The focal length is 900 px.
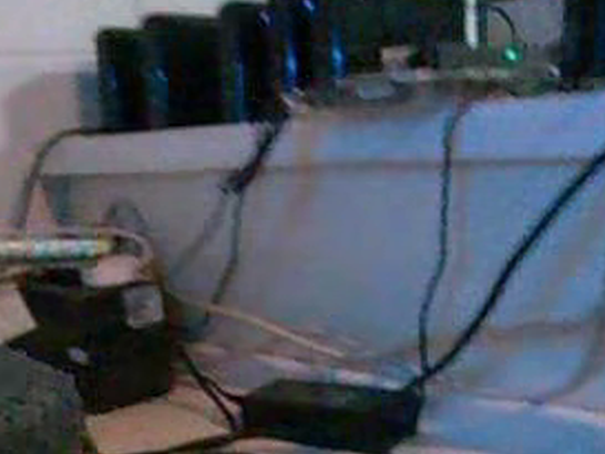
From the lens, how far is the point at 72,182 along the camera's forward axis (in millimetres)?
921

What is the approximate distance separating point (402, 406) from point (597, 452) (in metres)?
0.136

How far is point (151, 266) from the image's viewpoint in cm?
80.6

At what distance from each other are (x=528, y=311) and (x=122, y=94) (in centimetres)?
50.6

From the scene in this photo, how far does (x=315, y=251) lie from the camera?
676mm

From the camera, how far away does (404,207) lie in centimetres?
60.6

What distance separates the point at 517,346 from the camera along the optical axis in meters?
0.561

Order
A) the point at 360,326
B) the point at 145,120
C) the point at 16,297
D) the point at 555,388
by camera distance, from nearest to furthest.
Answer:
the point at 555,388 → the point at 360,326 → the point at 16,297 → the point at 145,120

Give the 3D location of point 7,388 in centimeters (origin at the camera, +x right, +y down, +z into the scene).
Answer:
(-3.0, 1.7, 9.0)

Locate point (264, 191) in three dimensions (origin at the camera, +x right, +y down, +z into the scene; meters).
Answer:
(-0.031, -0.027, 0.709)

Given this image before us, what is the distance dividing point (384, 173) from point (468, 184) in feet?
0.226

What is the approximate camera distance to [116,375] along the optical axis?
0.742 m

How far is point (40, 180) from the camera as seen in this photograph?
93.3 centimetres

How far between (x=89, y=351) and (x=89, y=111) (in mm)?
333

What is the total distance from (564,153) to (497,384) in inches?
6.35

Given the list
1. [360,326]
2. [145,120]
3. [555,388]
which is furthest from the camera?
[145,120]

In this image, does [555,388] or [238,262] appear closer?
[555,388]

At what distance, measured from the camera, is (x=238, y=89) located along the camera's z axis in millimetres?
796

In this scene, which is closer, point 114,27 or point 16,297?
point 16,297

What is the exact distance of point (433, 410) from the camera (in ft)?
1.979

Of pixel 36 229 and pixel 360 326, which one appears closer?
pixel 360 326

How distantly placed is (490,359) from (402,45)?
11.58 inches

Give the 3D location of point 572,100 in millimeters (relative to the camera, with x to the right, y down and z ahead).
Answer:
(150, -70, 503)
